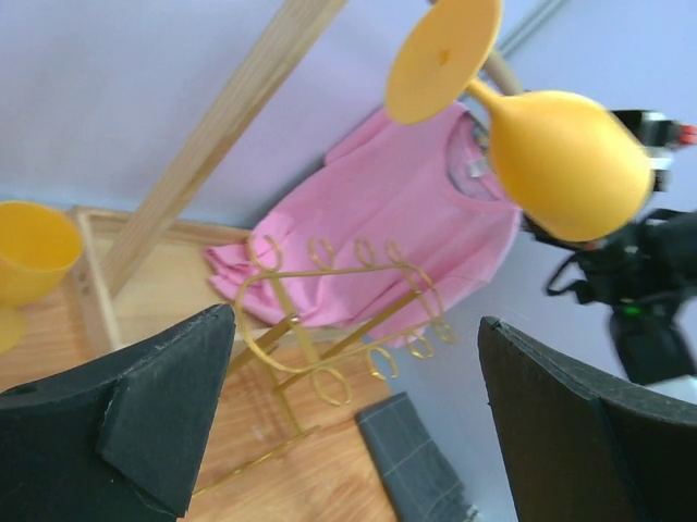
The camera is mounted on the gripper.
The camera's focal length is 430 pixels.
Depth reading at the pink shirt located at (381, 196)? (in cm)
about 81.9 centimetres
